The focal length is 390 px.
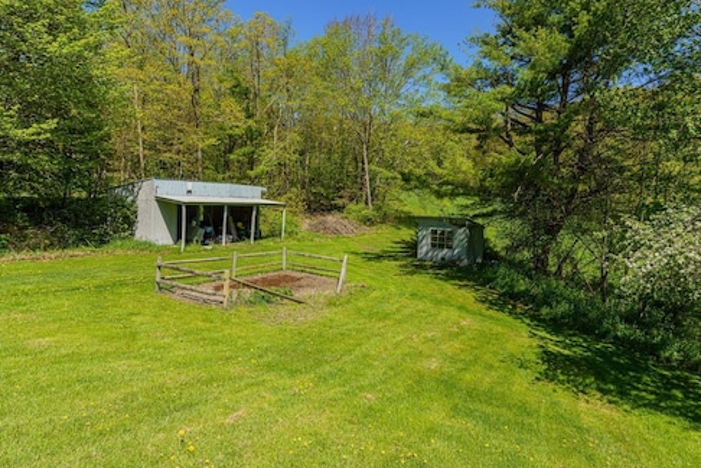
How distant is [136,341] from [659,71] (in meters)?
13.5

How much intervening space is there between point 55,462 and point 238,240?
1820 centimetres

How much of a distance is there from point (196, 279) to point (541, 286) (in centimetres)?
1146

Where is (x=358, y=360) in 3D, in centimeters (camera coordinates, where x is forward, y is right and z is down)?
(752, 18, 237)

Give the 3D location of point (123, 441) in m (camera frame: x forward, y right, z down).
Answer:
(4.64, -2.49, 2.28)

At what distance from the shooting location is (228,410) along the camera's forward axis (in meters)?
5.44

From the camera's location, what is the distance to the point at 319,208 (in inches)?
1327

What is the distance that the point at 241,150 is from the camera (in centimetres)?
2789

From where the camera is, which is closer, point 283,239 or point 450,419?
point 450,419

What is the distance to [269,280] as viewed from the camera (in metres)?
13.0

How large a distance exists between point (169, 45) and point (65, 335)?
20146 mm

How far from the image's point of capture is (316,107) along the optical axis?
29.4 metres

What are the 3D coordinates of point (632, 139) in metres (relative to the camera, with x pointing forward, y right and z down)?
(11.17, 8.60, -2.88)

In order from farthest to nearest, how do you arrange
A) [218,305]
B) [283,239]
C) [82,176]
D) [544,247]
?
[283,239]
[82,176]
[544,247]
[218,305]

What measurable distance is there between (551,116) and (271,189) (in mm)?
20095

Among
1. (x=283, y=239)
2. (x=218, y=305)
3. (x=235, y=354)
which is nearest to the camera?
(x=235, y=354)

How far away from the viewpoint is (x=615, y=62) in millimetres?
10853

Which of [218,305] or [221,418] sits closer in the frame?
[221,418]

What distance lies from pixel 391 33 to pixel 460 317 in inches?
916

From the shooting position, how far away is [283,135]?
2981cm

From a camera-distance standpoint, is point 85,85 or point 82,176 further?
point 82,176

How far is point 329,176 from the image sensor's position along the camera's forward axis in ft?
113

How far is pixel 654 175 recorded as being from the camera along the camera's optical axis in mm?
10605
